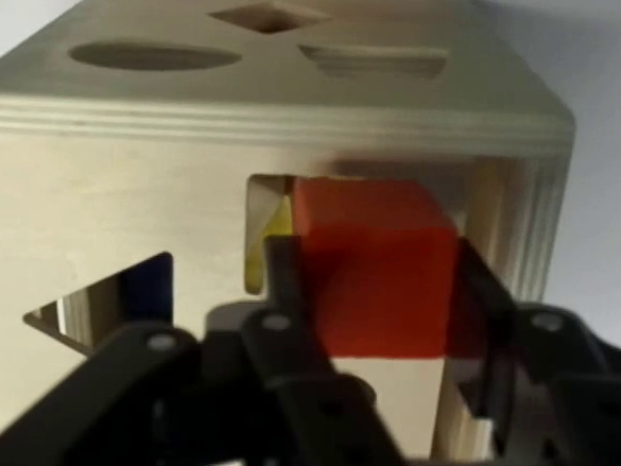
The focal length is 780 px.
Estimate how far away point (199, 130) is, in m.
0.186
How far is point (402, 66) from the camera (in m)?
0.214
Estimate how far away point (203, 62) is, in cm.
21.7
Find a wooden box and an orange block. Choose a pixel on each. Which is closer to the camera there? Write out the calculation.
Wooden box: at (127, 136), depth ≈ 19.1 cm
Orange block: at (378, 235), depth ≈ 15.6 cm
Comparison: 15.6 < 19.1
Answer: orange block
